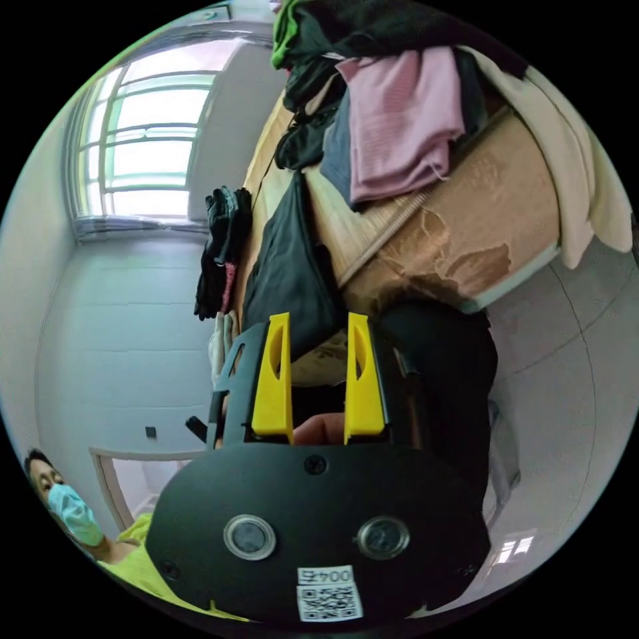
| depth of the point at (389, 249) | 18.2 cm. |
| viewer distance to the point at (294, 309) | 33.3 cm. |
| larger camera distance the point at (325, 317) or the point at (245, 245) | The point at (245, 245). |
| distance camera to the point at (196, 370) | 174.2 cm. |
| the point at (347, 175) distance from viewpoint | 19.7 cm. |
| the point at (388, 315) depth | 21.9 cm. |
